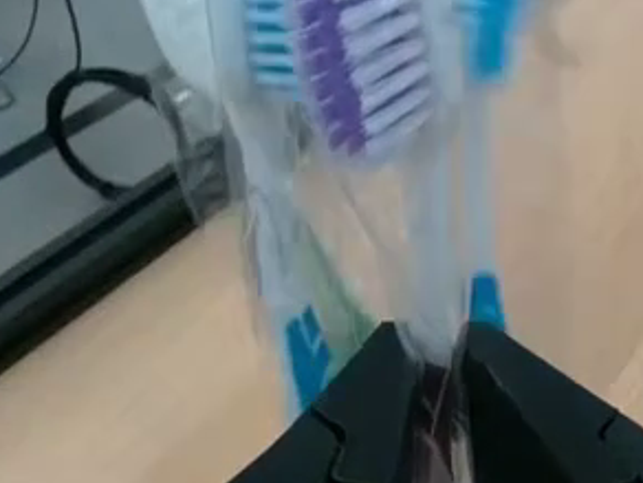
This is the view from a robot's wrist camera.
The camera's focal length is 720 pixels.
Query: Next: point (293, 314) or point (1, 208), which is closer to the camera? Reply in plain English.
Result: Going with point (293, 314).
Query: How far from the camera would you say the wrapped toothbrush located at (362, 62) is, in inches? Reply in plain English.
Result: Approximately 3.7 in.
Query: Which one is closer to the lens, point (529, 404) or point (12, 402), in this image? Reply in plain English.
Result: Closer: point (529, 404)
